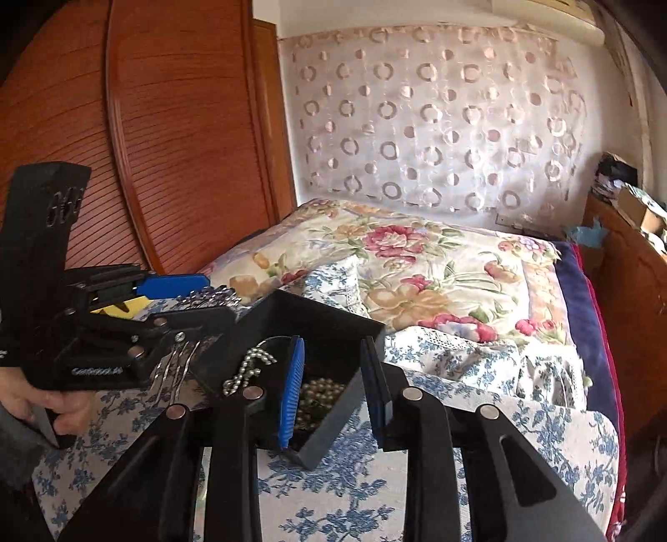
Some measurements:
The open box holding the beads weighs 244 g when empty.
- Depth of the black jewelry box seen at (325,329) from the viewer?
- About 0.244 m
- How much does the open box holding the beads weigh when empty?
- 244 g
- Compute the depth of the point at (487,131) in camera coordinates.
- About 1.300 m
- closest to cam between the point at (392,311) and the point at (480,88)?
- The point at (392,311)
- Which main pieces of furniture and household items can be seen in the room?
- Bed, wardrobe, wooden cabinet, curtain, air conditioner, open box
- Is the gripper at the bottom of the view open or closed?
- The gripper is open.
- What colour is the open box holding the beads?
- Black
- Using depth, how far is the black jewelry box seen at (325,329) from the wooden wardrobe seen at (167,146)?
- About 0.942 m
